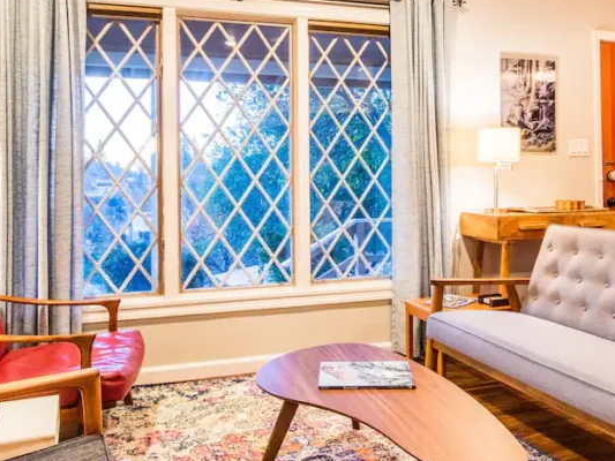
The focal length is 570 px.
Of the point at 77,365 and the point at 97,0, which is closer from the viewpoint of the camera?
the point at 77,365

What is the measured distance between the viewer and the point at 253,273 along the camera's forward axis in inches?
132

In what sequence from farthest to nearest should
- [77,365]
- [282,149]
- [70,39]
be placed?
[282,149]
[70,39]
[77,365]

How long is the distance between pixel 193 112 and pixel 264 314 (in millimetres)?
1185

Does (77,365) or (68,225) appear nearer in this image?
(77,365)

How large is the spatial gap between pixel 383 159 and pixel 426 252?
652 mm

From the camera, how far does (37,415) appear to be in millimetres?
1834

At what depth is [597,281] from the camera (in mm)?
2349

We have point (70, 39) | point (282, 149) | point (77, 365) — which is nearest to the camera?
point (77, 365)

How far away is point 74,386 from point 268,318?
173cm

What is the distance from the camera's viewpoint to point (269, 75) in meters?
3.33

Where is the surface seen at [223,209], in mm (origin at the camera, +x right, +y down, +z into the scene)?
(-463, -125, 3307)

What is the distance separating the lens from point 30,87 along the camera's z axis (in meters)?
2.78

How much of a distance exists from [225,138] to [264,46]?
0.58 m

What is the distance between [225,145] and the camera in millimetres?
3286

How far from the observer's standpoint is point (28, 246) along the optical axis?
280cm

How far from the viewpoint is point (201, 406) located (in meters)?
2.76

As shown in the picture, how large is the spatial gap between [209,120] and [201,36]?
0.47m

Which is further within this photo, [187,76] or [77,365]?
[187,76]

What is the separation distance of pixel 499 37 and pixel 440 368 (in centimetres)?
208

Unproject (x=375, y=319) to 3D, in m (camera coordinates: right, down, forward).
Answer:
(0.41, 0.52, 3.39)

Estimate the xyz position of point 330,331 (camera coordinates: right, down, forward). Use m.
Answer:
(0.14, 0.58, 3.34)

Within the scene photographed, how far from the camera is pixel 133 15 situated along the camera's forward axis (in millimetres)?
3090
